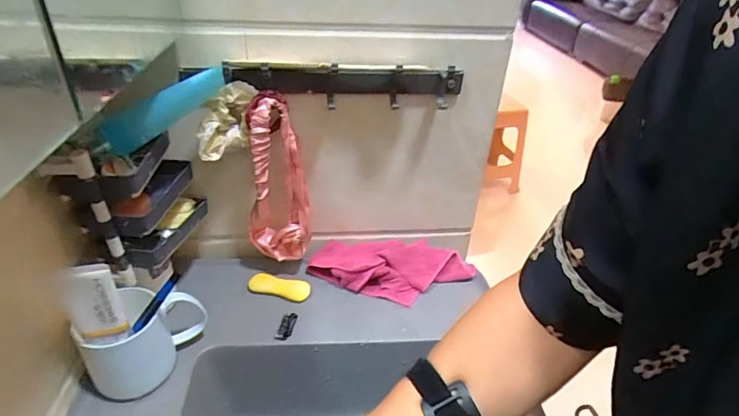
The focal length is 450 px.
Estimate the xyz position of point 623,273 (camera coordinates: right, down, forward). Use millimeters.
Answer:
(155, 40, 273)

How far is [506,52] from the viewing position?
0.56m

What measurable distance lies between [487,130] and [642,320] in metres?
0.38

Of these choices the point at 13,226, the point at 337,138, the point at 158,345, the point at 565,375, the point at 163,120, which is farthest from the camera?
the point at 337,138

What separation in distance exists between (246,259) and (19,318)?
28.7 cm

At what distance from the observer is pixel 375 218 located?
2.217 ft

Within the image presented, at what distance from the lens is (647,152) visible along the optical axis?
24.7cm

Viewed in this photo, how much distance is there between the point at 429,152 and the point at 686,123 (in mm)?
397

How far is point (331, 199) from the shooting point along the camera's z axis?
0.65 m

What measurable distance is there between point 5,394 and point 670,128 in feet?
1.86

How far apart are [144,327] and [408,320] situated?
0.32 meters

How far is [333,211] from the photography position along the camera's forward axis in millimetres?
653

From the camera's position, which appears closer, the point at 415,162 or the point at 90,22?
the point at 90,22

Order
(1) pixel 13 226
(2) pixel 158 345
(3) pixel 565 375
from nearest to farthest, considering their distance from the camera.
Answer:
(3) pixel 565 375 < (1) pixel 13 226 < (2) pixel 158 345

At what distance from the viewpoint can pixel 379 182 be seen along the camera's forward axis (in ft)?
2.11

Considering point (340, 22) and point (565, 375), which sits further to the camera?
point (340, 22)

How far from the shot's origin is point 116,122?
0.49 meters

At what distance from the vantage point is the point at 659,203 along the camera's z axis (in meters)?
0.24

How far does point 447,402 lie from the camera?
0.32 meters

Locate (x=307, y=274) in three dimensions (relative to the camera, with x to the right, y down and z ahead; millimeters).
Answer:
(-92, 99, 660)

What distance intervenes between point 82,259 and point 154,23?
0.897 feet

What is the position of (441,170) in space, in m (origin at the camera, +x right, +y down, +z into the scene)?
(0.102, -0.053, 0.636)

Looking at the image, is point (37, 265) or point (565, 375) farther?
point (37, 265)
